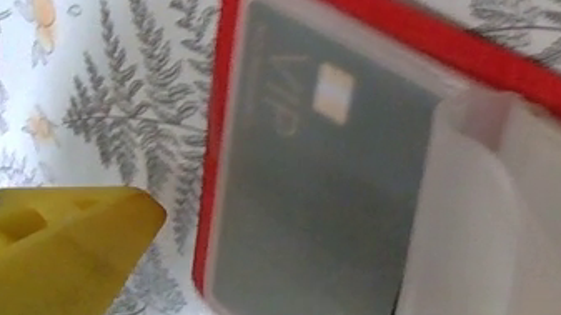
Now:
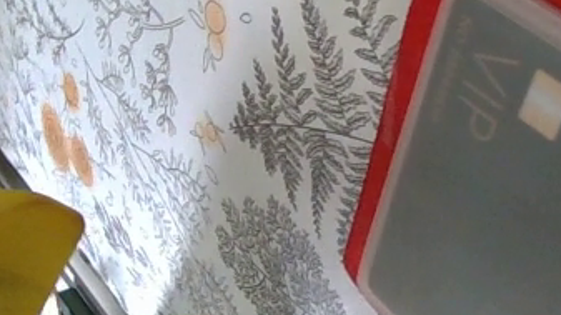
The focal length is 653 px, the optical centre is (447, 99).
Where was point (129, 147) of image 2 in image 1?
out of view
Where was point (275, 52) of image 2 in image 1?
[105, 44]
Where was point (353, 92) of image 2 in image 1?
[182, 82]
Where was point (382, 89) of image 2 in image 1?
[208, 78]
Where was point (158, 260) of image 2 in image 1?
out of view
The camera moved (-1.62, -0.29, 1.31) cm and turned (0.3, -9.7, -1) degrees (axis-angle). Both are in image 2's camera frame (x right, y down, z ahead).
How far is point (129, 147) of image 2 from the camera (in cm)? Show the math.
In image 1: out of view, so can't triangulate
Depth ≈ 29.1 cm
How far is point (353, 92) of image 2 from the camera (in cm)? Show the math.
In image 1: (182, 82)
Lens distortion: small
With the camera's turn undone = (182, 82) rotated by (-0.3, 9.7, 1) degrees = (304, 83)
Parallax in x = 304 - 353 = -49 px
Pixels from centre = 304 - 447 = -143 px
Depth = (focal length × move right - pixels from centre × move ahead) / parallax = (653 × (-1.62) - (-143) × 1.31) / (-49) = (-1057.86 - (-187.33)) / (-49) = -870.53 / (-49) = 17.8 cm
